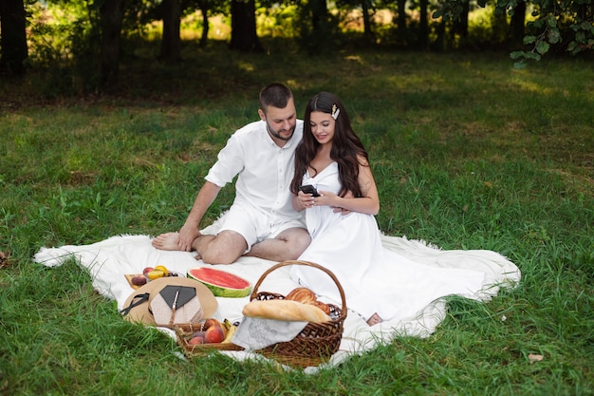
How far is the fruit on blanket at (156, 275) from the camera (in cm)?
462.1
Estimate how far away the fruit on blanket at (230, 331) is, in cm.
389.0
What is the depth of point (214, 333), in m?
3.764
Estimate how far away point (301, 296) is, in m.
4.020
